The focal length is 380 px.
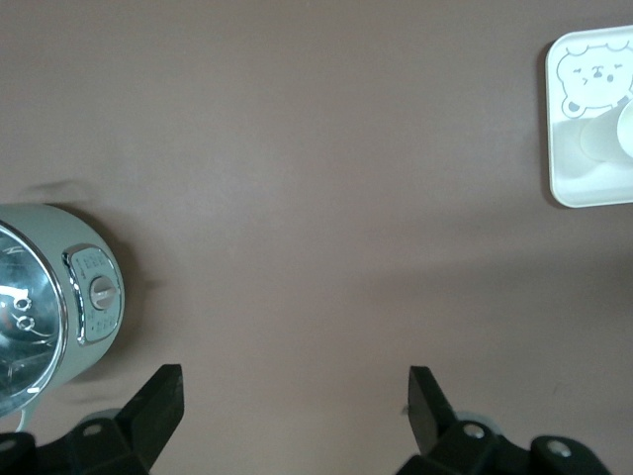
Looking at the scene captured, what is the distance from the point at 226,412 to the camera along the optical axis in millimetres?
562

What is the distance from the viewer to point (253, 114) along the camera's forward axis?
1.699 ft

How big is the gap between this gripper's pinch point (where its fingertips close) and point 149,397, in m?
0.062

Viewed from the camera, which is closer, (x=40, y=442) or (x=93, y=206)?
(x=93, y=206)

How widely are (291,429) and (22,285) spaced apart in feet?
1.356

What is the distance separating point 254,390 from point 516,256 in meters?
0.416

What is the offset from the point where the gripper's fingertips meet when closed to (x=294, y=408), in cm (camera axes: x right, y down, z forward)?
(-2.7, 18.0, 39.3)

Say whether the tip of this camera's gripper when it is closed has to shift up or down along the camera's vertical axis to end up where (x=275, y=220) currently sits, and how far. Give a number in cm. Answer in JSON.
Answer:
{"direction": "up", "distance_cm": 9.2}

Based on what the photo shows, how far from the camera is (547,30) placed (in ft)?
1.621

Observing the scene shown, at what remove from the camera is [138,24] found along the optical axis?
0.512 m

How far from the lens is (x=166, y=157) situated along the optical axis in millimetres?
528

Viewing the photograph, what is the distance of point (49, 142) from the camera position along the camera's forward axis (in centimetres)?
53.2

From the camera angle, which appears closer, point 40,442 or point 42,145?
point 42,145

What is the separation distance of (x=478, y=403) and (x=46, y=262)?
581mm

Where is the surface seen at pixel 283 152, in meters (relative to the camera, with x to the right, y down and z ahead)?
(-0.049, -0.121, 0.522)

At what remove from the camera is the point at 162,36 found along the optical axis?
51.2 cm

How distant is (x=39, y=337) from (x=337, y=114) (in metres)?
0.494

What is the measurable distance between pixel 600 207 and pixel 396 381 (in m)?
0.368

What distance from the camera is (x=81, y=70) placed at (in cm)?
52.1

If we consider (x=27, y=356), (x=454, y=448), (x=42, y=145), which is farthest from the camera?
(x=42, y=145)

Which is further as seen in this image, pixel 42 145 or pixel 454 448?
pixel 42 145

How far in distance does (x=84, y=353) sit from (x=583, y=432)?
682 mm

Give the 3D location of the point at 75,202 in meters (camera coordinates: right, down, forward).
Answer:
(-0.346, -0.056, 0.539)

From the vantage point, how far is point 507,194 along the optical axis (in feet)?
1.693

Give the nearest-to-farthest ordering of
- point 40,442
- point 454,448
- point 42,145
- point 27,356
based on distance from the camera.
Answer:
1. point 454,448
2. point 27,356
3. point 42,145
4. point 40,442

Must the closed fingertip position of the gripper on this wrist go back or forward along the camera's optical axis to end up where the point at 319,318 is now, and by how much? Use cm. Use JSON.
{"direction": "forward", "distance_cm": 37.8}

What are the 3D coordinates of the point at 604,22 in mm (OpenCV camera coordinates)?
(367, -282, 491)
